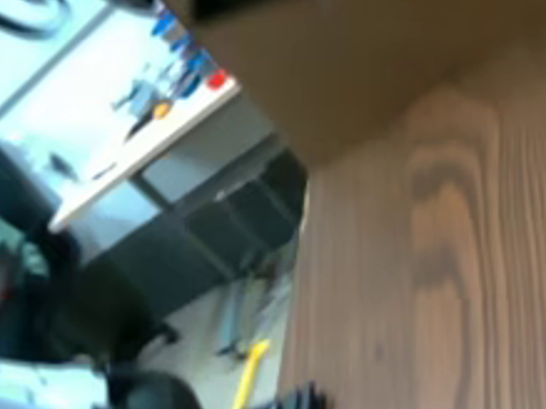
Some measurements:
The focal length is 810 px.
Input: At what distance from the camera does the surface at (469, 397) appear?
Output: 52.9 cm
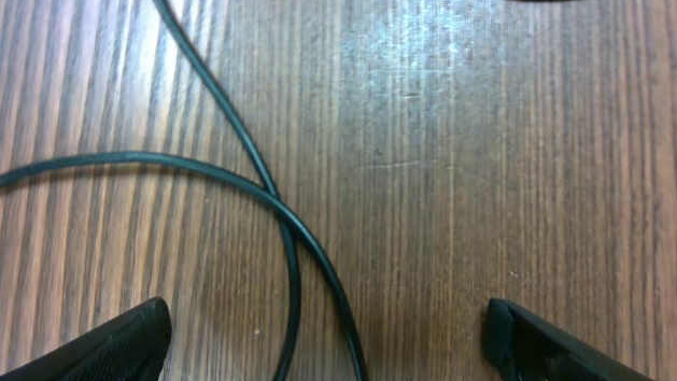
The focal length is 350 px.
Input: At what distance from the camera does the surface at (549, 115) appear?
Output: 10.3 cm
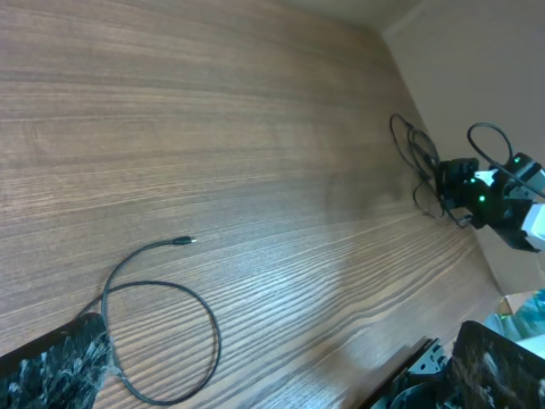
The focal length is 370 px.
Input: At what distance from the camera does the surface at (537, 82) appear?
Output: 80.0 cm
